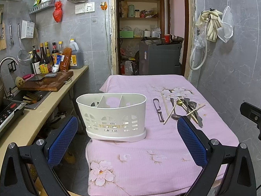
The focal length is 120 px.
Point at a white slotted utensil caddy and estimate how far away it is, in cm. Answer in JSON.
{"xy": [113, 116], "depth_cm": 28.5}
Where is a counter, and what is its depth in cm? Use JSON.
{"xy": [32, 121], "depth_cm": 34.8}
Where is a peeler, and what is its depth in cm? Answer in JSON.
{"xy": [157, 107], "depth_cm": 47.2}
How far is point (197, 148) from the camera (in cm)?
6.6
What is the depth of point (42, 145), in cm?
5.9
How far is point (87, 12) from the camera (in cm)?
81.5
